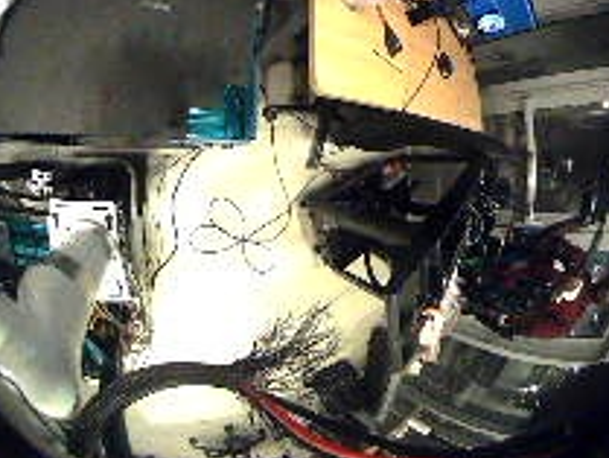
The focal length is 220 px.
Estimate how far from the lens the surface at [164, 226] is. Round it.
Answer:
1.00 m
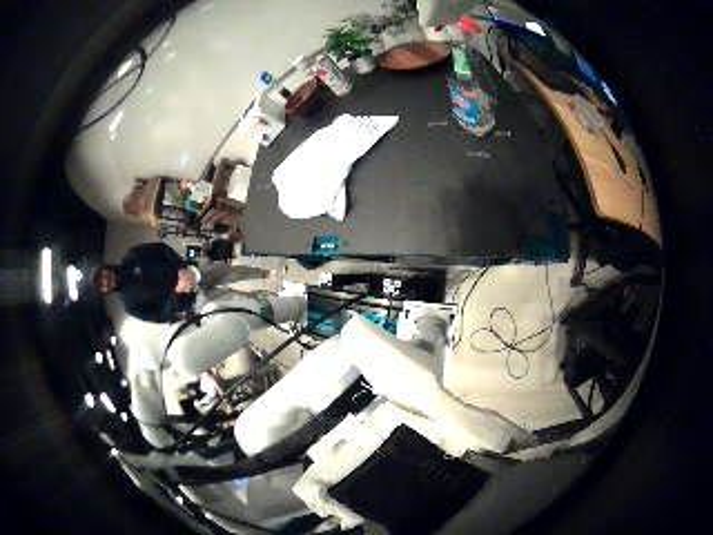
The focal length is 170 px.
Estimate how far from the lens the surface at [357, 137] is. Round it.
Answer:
0.37 m
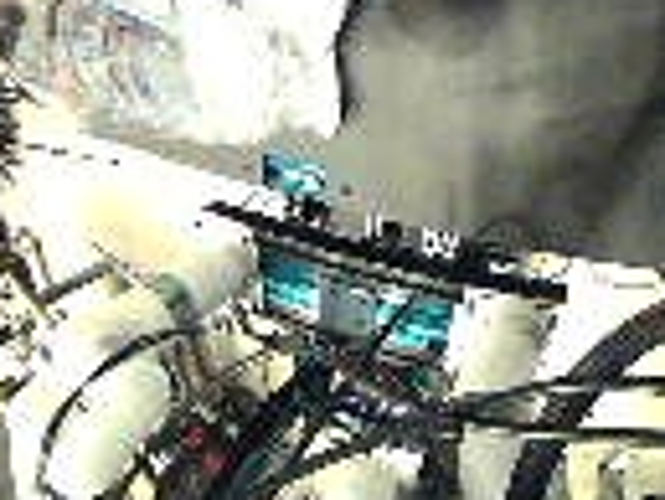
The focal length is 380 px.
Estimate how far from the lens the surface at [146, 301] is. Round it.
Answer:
0.54 m
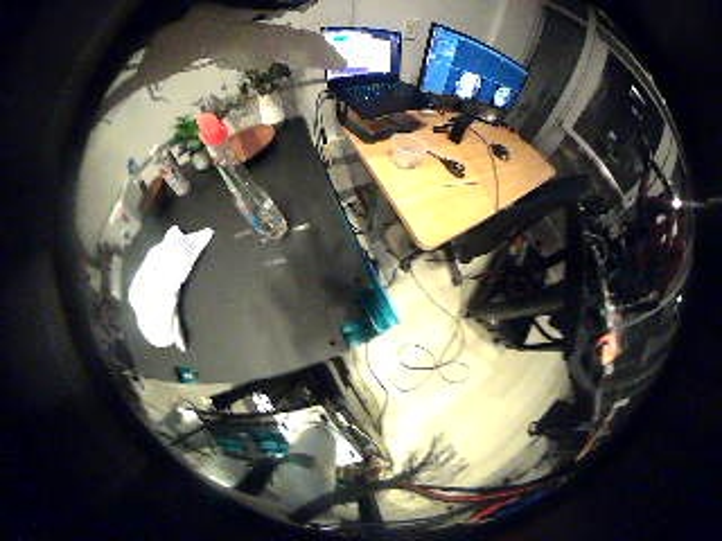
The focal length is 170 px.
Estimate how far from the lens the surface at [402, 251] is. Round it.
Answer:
1.21 m
